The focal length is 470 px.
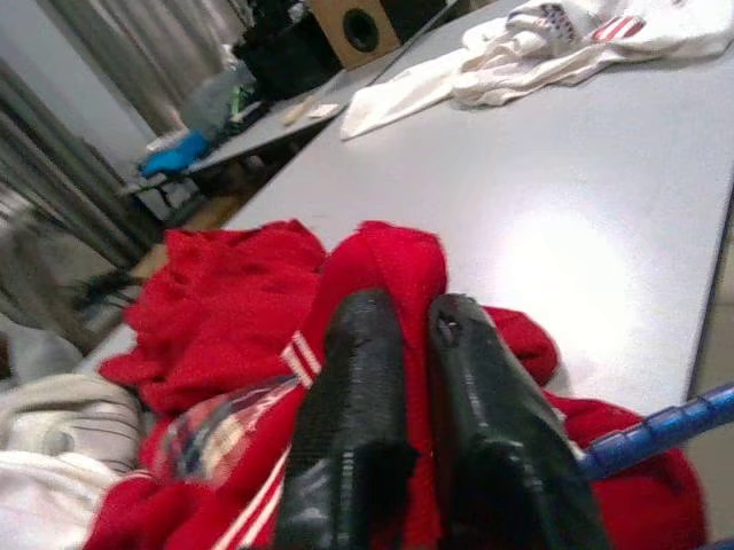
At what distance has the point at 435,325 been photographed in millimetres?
77

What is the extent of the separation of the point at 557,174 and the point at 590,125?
0.075 meters

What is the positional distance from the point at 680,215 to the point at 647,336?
0.339 feet

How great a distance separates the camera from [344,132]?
794mm

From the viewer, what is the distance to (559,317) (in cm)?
29.1

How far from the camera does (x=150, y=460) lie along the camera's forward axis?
0.268 m

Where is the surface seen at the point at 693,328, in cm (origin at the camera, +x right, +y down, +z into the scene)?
(16.6, 2.6, 23.8)

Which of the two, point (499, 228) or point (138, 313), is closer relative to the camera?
point (499, 228)

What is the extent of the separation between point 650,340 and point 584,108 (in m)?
0.304

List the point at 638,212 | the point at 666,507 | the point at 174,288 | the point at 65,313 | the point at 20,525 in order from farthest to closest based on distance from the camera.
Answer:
1. the point at 65,313
2. the point at 174,288
3. the point at 638,212
4. the point at 20,525
5. the point at 666,507

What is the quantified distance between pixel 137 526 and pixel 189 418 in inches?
2.89

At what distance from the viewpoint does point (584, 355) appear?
260mm

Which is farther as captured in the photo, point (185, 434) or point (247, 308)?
point (247, 308)

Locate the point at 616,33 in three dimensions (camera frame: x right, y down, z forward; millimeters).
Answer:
(257, -258, 483)

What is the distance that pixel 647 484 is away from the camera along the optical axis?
0.515ft

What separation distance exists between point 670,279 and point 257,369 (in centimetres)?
25.2

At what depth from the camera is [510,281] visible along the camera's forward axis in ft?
1.115

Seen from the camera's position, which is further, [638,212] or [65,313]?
[65,313]

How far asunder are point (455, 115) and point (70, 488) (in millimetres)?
560

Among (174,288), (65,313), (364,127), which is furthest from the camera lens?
(65,313)

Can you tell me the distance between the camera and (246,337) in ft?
1.029

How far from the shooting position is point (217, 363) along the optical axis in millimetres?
306

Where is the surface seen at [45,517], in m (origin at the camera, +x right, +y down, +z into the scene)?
(-0.163, 0.119, 0.230)
